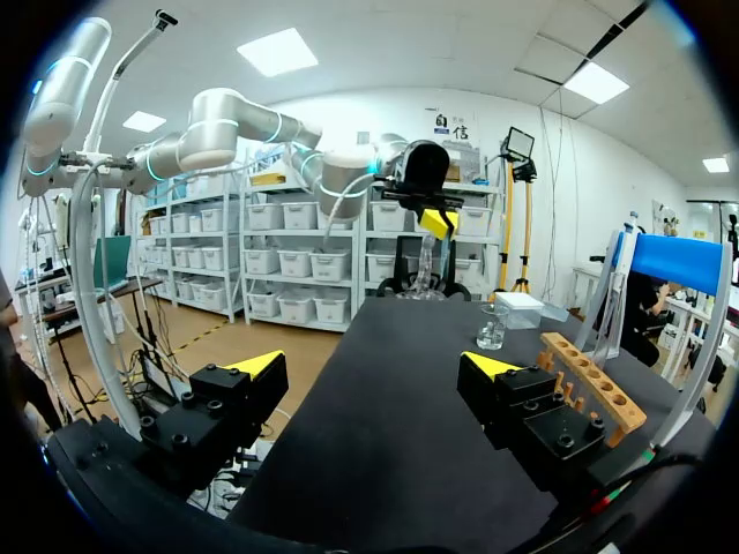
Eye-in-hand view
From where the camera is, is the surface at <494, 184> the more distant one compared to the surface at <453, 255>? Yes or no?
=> Yes
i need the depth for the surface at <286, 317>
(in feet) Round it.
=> 7 feet
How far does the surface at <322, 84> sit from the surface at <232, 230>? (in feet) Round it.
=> 6 feet
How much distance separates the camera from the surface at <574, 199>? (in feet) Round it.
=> 7 feet
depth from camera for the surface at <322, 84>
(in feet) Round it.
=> 7 feet
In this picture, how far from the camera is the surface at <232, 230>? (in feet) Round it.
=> 7 feet
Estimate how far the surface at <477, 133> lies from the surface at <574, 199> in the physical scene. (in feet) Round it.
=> 4 feet
